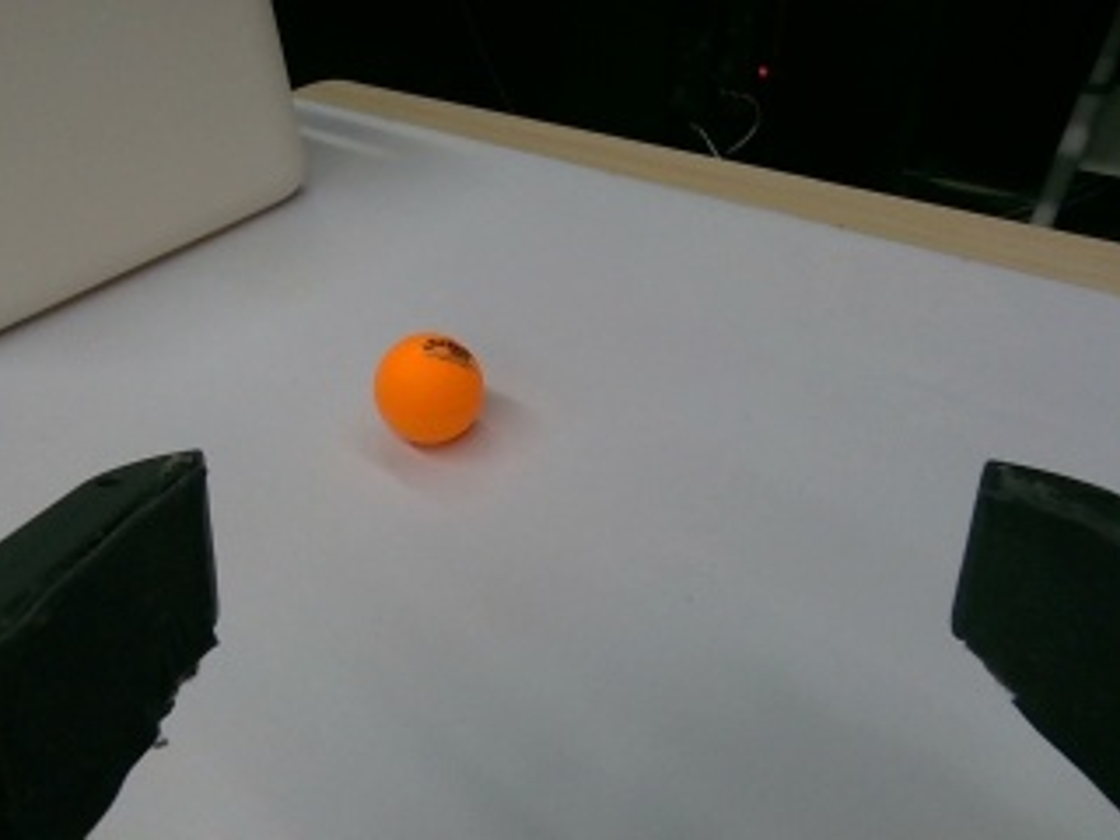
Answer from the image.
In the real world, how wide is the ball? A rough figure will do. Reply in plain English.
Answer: To grasp the ball, the gripper must open about 4 cm.
